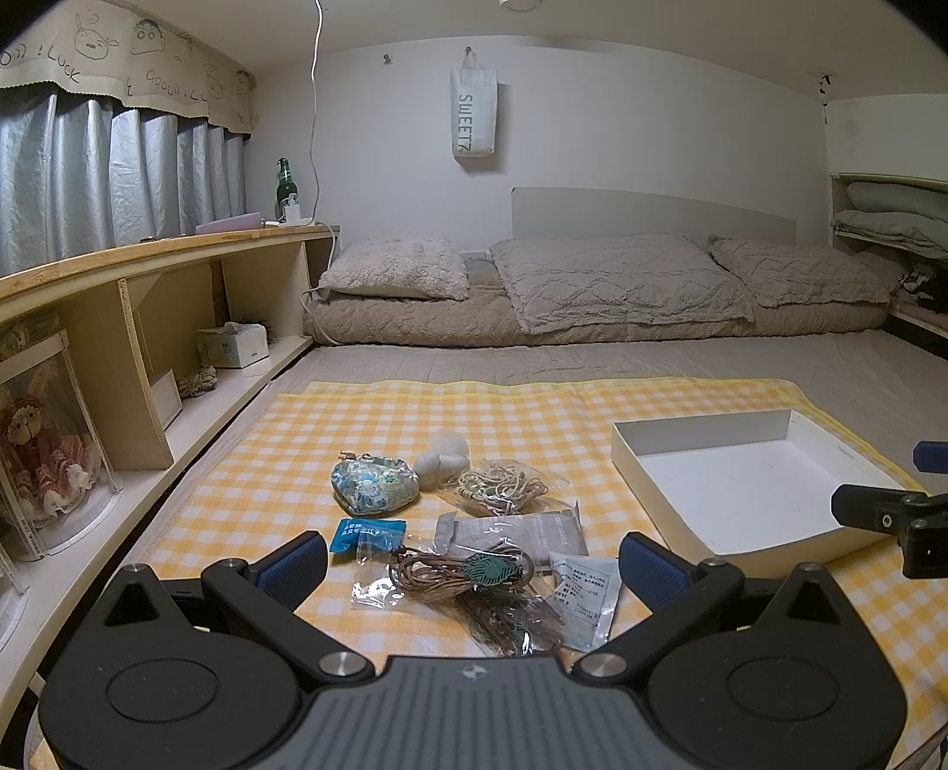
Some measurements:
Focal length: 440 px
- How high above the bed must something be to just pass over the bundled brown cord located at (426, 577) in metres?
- Measured up from the bed, the highest point of the bundled brown cord located at (426, 577) is at 0.050 meters.
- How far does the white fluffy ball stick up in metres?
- The white fluffy ball rises 0.033 meters from the bed.
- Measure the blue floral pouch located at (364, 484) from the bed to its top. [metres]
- In this pose, the height of the blue floral pouch located at (364, 484) is 0.037 meters.
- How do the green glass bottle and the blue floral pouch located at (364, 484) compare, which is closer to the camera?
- Checking the green glass bottle against the blue floral pouch located at (364, 484), the one with less depth is the blue floral pouch.
